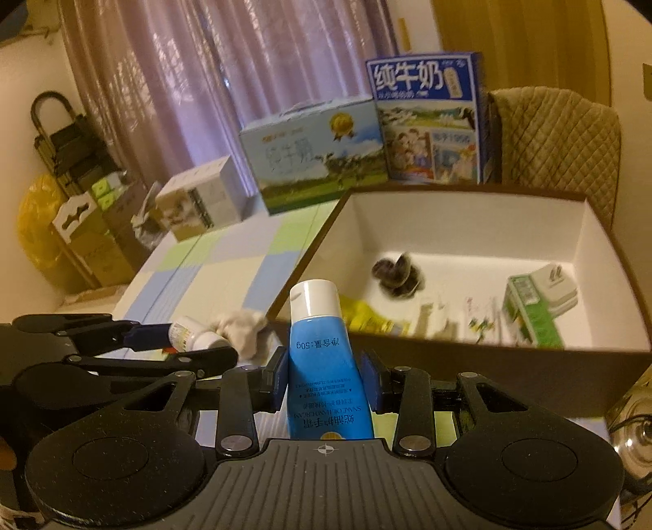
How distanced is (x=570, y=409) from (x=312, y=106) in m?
0.66

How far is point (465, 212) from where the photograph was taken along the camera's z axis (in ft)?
1.23

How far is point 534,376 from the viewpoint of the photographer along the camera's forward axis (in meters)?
0.18

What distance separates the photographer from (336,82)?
125.4 centimetres

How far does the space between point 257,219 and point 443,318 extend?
0.49m

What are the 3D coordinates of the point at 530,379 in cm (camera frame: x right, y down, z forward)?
(16.1, 7.7, 19.0)

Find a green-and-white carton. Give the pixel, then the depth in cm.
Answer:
[530, 314], 25.6 cm

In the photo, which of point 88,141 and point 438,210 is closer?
point 438,210

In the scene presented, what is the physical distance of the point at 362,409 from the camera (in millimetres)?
122

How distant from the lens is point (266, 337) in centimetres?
41.2

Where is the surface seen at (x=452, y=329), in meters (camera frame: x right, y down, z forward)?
(0.150, 0.057, 0.336)

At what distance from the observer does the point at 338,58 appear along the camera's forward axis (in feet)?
3.80

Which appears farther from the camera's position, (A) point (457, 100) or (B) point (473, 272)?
(A) point (457, 100)

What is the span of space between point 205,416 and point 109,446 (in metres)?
0.33

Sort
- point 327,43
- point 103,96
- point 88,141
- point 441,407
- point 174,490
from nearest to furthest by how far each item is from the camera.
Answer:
1. point 174,490
2. point 441,407
3. point 327,43
4. point 103,96
5. point 88,141

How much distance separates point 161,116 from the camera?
4.524 feet

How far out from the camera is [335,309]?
14.8 cm

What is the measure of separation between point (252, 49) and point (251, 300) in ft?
4.48
